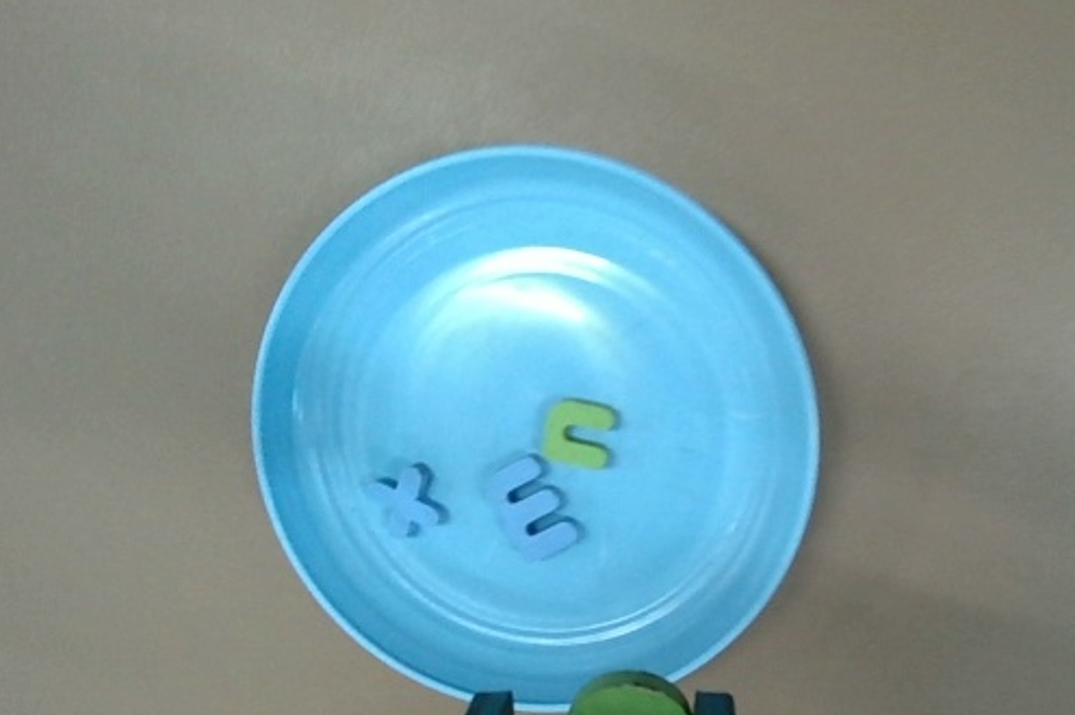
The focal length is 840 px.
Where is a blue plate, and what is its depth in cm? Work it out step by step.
Position in the image: (538, 421)
Endpoints: (266, 498), (803, 351)
Size in pixels = √((803 − 266)² + (498 − 351)²) = 557 px
Actual size ≈ 19.8 cm
Depth = focal length × actual size ÷ size in pixels = 840 × 19.8 ÷ 557 = 29.9 cm
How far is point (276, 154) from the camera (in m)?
0.306
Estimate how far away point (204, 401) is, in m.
0.327
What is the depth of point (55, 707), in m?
0.360
